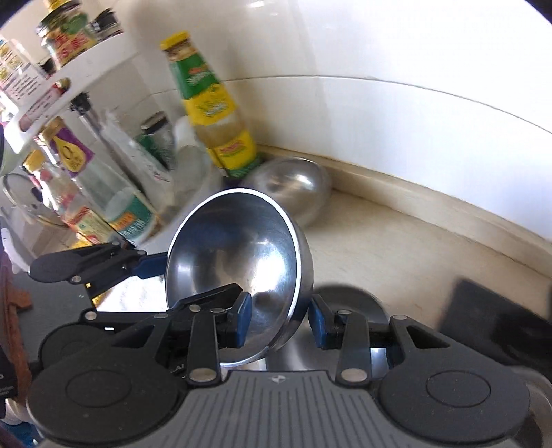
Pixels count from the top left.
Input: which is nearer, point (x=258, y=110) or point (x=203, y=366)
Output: Point (x=203, y=366).
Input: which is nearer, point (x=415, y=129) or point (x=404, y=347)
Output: Point (x=404, y=347).
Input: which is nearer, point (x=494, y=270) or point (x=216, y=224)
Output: Point (x=216, y=224).
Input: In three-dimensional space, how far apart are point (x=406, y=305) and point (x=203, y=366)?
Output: 0.240 m.
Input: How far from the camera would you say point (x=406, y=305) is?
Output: 0.239 m.
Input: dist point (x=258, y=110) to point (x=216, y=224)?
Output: 0.249 m.
